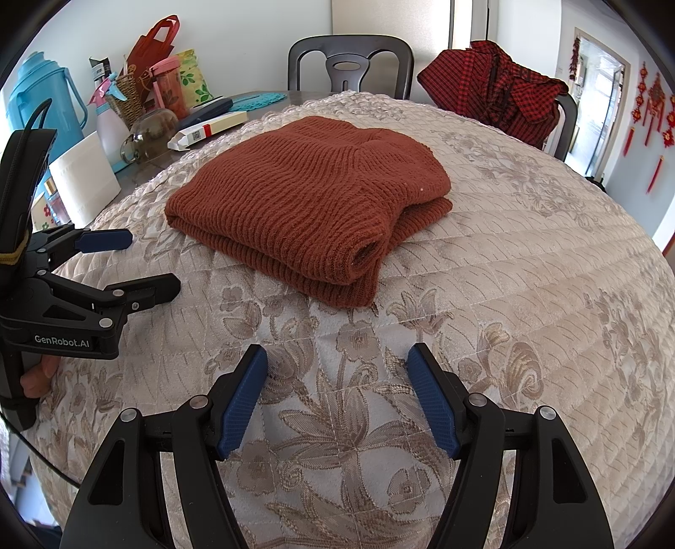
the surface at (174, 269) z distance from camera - 0.158 meters
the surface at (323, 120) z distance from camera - 0.253 meters
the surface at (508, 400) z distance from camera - 0.101 meters
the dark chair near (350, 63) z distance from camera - 0.561 meters
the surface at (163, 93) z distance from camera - 0.392 meters
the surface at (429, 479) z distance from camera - 0.082 meters
